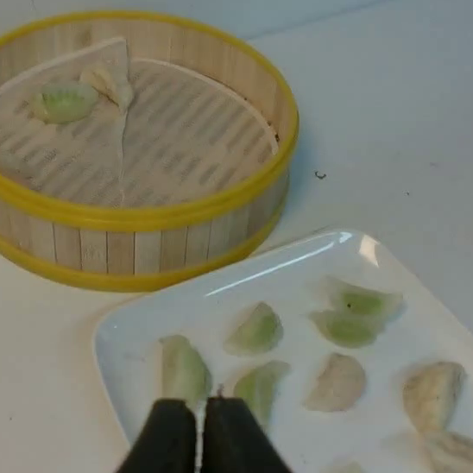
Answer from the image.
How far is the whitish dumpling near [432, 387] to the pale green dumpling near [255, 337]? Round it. 4 inches
